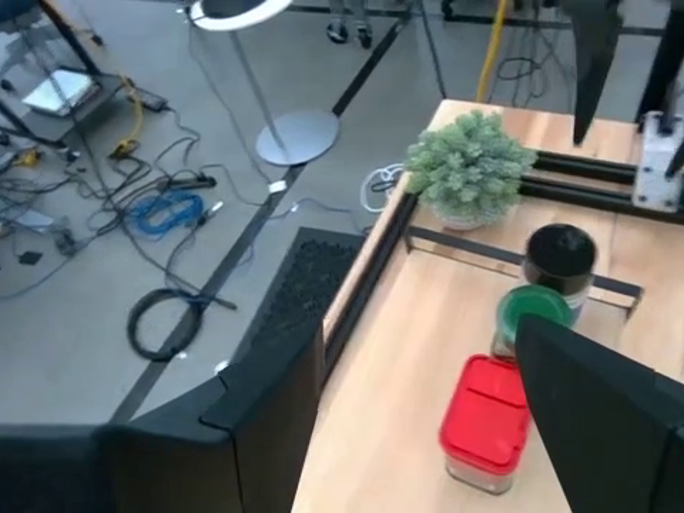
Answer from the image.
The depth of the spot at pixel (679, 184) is 22.1 inches.
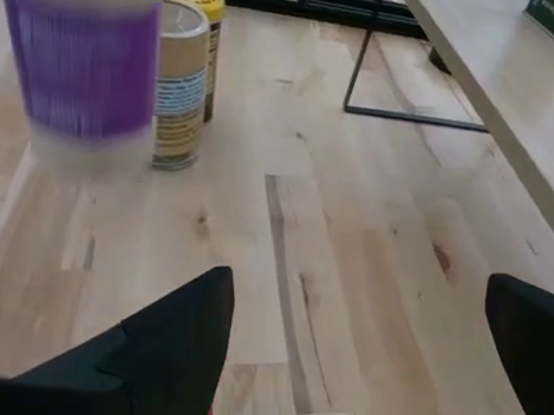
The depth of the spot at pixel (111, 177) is 6.9 inches.
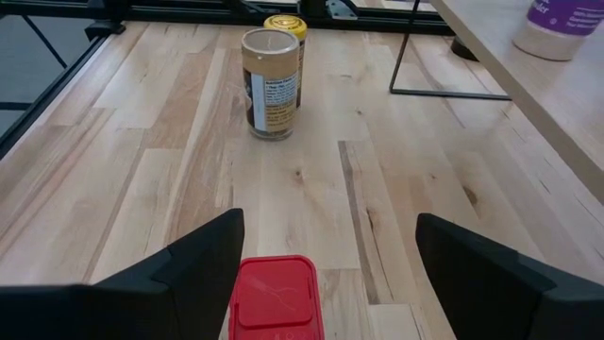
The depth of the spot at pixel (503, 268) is 2.6 inches.
